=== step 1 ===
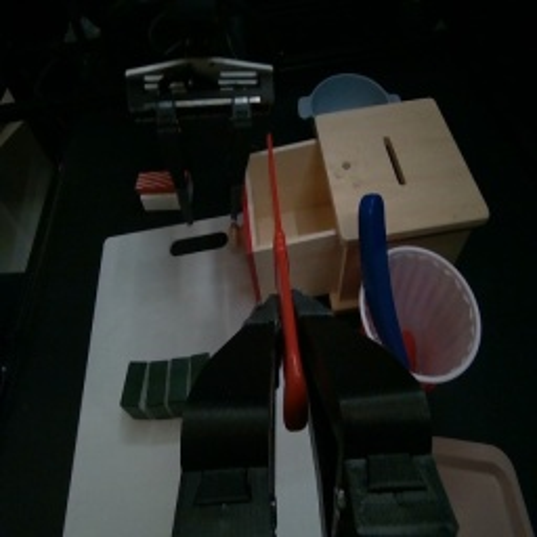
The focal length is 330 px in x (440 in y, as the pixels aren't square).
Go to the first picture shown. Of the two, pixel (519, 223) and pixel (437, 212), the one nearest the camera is pixel (437, 212).
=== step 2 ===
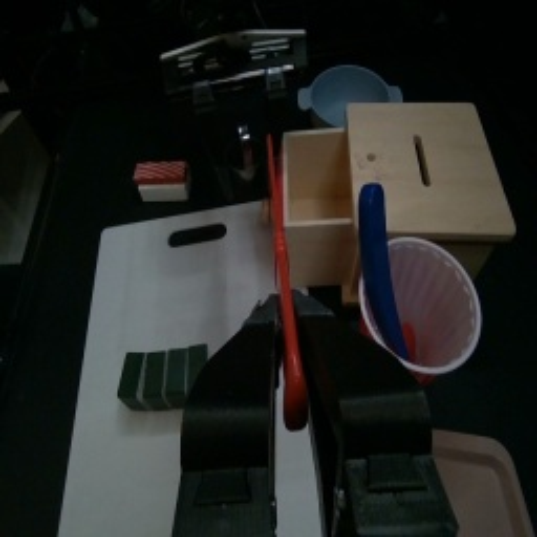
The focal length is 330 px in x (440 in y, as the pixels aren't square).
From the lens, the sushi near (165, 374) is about 0.327 metres away.
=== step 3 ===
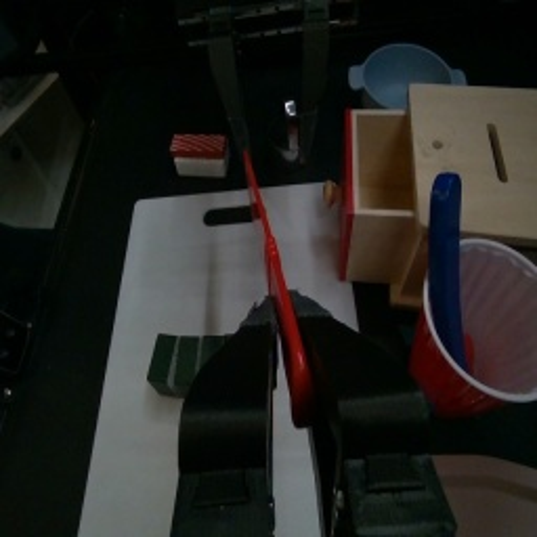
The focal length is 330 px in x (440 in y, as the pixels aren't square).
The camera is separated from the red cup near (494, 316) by 0.291 metres.
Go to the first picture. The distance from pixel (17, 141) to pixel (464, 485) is 1.294 metres.
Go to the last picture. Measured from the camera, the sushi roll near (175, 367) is 0.305 metres away.
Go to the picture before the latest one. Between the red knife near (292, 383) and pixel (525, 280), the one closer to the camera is the red knife near (292, 383).
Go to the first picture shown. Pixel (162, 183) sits 0.467 metres from the camera.
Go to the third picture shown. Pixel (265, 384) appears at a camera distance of 0.081 metres.
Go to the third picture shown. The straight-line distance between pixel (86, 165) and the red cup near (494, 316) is 0.527 metres.
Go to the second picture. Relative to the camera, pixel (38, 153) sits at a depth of 1.102 metres.
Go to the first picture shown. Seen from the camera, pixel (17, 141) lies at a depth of 1.021 metres.
